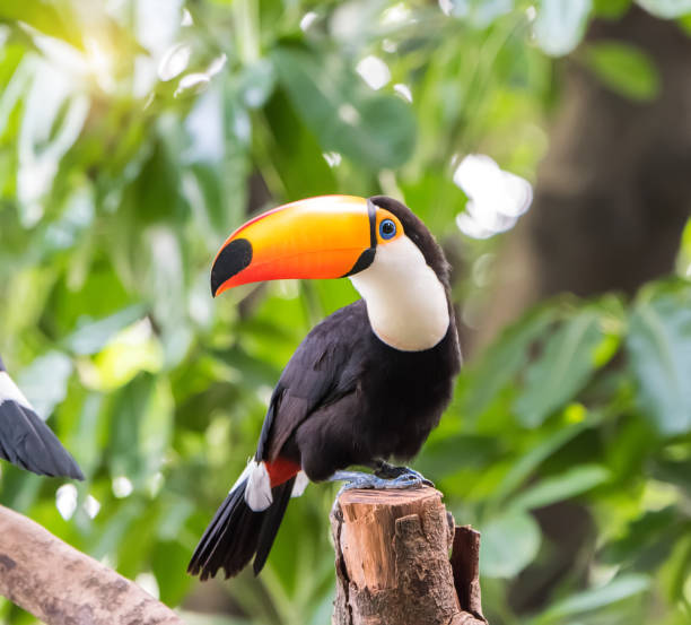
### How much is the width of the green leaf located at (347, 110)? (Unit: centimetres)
Around 11.1 centimetres

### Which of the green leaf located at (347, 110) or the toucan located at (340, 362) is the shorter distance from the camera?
The toucan

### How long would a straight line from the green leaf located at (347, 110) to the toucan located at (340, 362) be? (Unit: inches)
Around 32.4 inches

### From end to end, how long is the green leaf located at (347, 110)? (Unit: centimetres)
Around 25.9 centimetres

